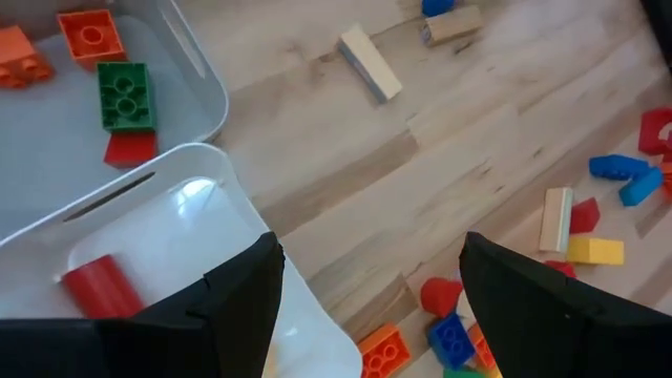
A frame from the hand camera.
Camera view: the red brick left or right of the gripper?
A: right
B: left
B
In camera terms, does the TCP go up or down to point at the red brick?
A: down
B: up
A
Robot, how far forward along the tool axis is the red brick from your fingertips?
A: 0.091 m
B: 0.310 m
C: 0.137 m
D: 0.206 m
A
